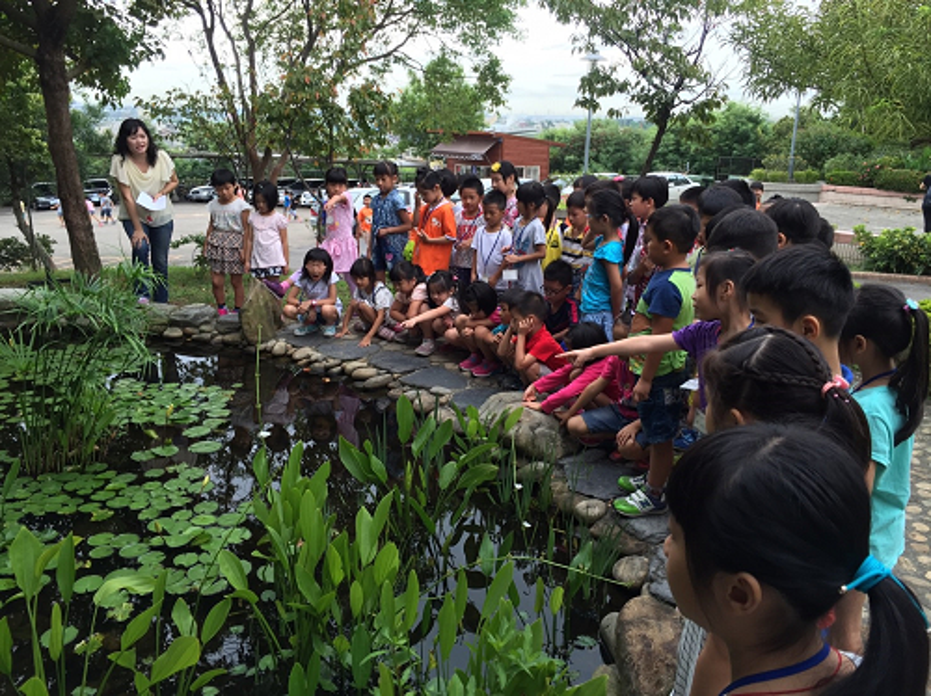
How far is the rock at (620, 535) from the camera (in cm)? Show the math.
Edge pixels: (601, 517), (644, 554)
Real span ≈ 24.1 cm
Span in the image = √((644 − 601)² + (554 − 517)²) = 57 px
Focal length ≈ 710 px
Depth = focal length × real span ÷ span in the image = 710 × 24.1 ÷ 57 = 300.2 cm
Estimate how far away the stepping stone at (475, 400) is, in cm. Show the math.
Edge pixels: (451, 398), (493, 394)
Real span ≈ 27.2 cm
Span in the image = √((493 − 451)² + (398 − 394)²) = 42 px
Depth = focal length × real span ÷ span in the image = 710 × 27.2 ÷ 42 = 459.8 cm
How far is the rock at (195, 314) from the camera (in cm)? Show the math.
Edge pixels: (168, 317), (215, 314)
Real span ≈ 40.5 cm
Span in the image = √((215 − 168)² + (317 − 314)²) = 47 px
Depth = focal length × real span ÷ span in the image = 710 × 40.5 ÷ 47 = 611.8 cm
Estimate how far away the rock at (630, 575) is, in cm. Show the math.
Edge pixels: (611, 572), (648, 572)
Real span ≈ 14.3 cm
Span in the image = 648 − 611 = 37 px
Depth = focal length × real span ÷ span in the image = 710 × 14.3 ÷ 37 = 274.4 cm
